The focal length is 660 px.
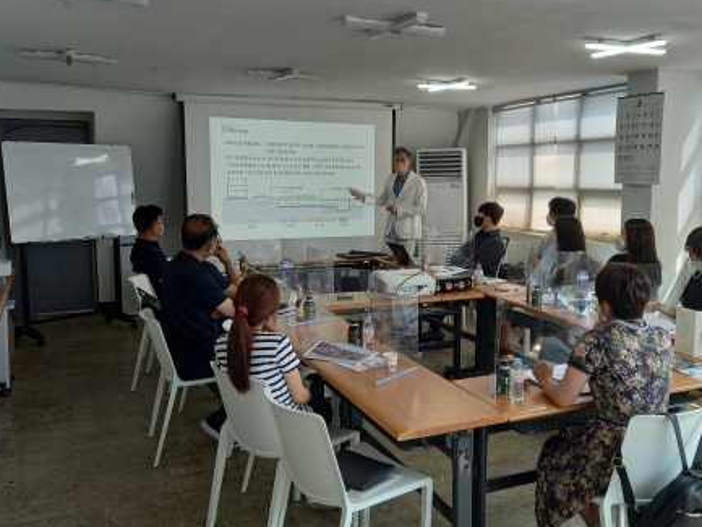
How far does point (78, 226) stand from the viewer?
7057 mm

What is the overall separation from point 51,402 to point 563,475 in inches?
144

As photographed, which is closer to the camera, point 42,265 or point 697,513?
point 697,513

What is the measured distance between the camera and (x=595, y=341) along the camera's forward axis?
7.62 feet

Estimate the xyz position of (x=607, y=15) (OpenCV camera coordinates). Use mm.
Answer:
(1464, -1417, 3658)

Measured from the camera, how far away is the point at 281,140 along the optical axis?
7818mm

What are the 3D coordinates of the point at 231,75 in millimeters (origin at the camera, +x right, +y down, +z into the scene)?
(-1097, -1735, 6156)

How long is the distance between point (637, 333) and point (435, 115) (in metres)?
6.98

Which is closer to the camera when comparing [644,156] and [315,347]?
[315,347]

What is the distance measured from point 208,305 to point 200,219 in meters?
0.47

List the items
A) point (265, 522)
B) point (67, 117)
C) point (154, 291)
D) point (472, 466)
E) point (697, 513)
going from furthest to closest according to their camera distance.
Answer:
point (67, 117)
point (154, 291)
point (265, 522)
point (472, 466)
point (697, 513)

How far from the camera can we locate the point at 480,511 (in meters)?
2.60

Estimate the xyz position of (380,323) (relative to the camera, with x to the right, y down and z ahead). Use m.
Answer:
(0.17, 0.34, 3.77)

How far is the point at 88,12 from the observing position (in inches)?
150

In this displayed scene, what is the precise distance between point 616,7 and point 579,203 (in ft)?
12.9

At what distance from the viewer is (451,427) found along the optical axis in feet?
7.40

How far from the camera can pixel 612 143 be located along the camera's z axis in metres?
6.64

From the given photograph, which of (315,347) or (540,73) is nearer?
(315,347)

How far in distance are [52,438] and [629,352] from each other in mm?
3376

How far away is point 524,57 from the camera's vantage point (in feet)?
16.6

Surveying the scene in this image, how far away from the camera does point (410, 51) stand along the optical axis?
16.0 feet

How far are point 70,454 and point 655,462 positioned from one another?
122 inches

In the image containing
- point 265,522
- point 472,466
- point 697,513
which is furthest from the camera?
point 265,522
